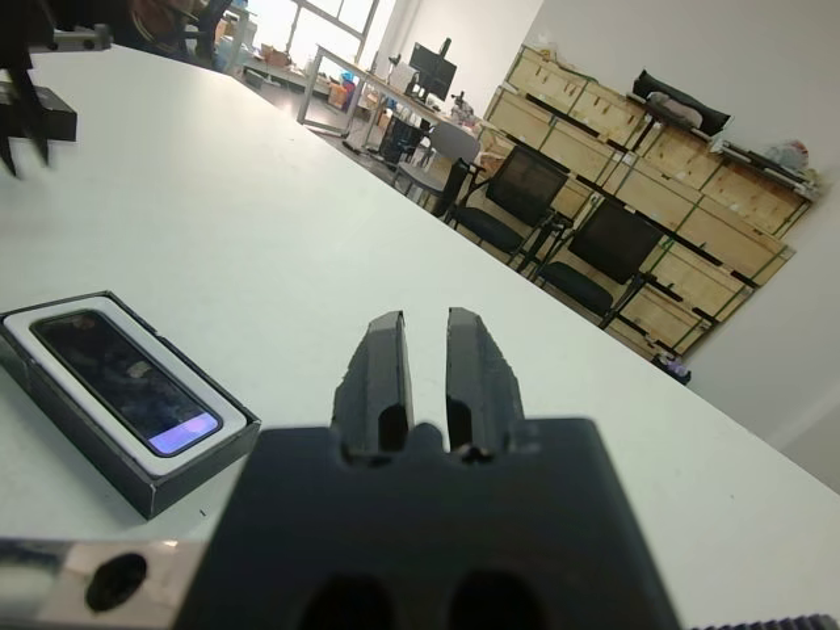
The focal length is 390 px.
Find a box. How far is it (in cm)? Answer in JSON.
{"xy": [197, 475], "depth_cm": 15.6}
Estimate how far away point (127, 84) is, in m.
0.501
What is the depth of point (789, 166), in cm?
222.0
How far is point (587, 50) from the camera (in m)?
2.635
